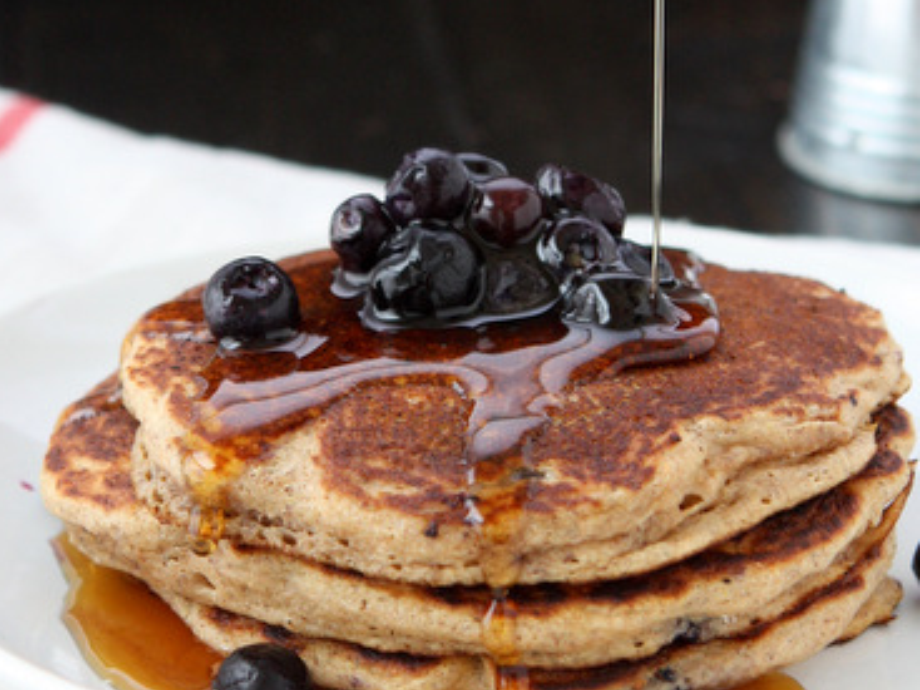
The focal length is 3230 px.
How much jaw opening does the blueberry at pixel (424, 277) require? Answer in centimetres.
~1.3 cm.

